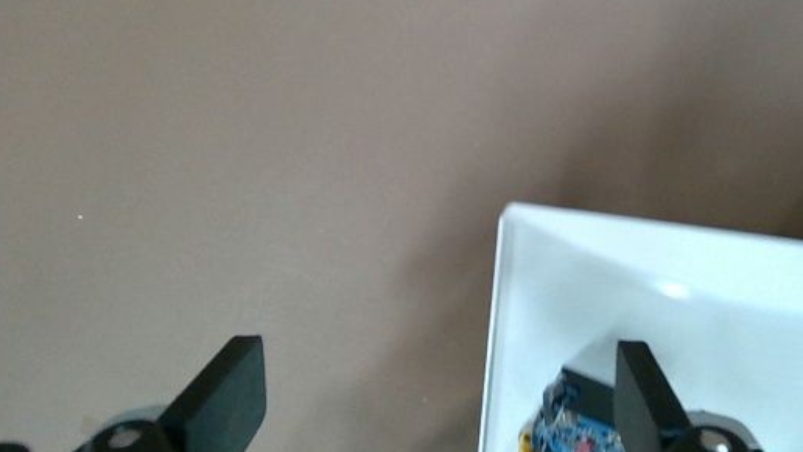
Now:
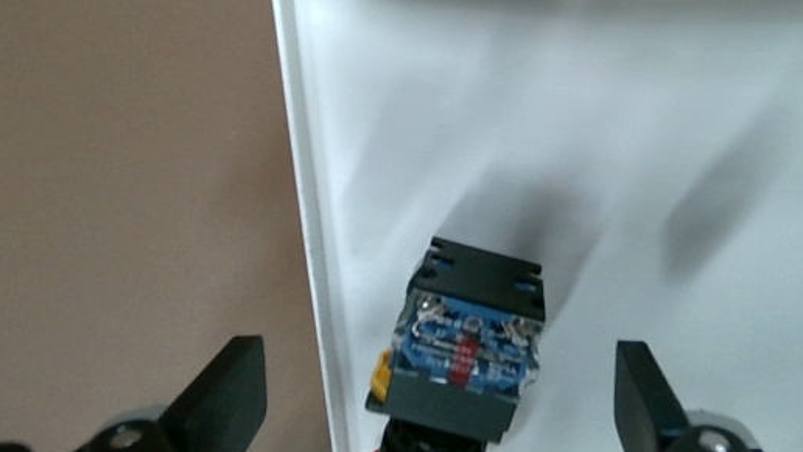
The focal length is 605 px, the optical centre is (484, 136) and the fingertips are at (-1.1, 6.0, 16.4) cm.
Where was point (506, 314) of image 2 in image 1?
[612, 428]
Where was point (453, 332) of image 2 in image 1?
[580, 436]
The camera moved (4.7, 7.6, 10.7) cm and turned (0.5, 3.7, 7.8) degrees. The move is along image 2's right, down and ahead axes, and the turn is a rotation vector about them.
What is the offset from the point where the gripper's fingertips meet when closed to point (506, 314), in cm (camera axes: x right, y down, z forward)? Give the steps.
Match in image 1: (612, 428)
Lens distortion: small
Without the rotation = (612, 428) rotated by (-0.5, -3.7, -7.8) degrees = (610, 413)
Shift in x = 610 - 506 = 104 px
Pixels from centre = 610 - 484 = 126 px
Depth = (focal length * move right - pixels from centre * move ahead) / shift = (605 * 4.7 - 126 * 10.7) / 104 = (2843.5 - 1348.2) / 104 = 1495.3 / 104 = 14.4 cm
Right of the camera = (x - centre x) * depth / focal length = (506 - 484) * 14.4 / 605 = 0.5 cm
Down from the camera = (y - centre y) * depth / focal length = (314 - 136) * 14.4 / 605 = 4.2 cm
Offset = (right, down, depth) - fingertips = (0.5, 4.2, 14.4) - (-1.1, 6.0, 16.4) = (1.6, -1.8, -2.0) cm
If I closed now, would that point be between the fingertips? no
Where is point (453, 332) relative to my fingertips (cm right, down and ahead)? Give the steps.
Match in image 1: (580, 436)
Lens distortion: small
Without the rotation = (580, 436) rotated by (-0.5, -3.7, -7.8) degrees = (581, 426)
Shift in x = 581 - 453 = 128 px
Pixels from centre = 581 - 484 = 97 px
Depth = (focal length * move right - pixels from centre * move ahead) / shift = (605 * 4.7 - 97 * 10.7) / 128 = (2843.5 - 1037.9) / 128 = 1805.6 / 128 = 14.1 cm
Right of the camera = (x - centre x) * depth / focal length = (453 - 484) * 14.1 / 605 = -0.7 cm
Down from the camera = (y - centre y) * depth / focal length = (332 - 136) * 14.1 / 605 = 4.6 cm
Offset = (right, down, depth) - fingertips = (-0.7, 4.6, 14.1) - (-1.1, 6.0, 16.4) = (0.4, -1.4, -2.3) cm
If I closed now, would that point be between the fingertips? maybe
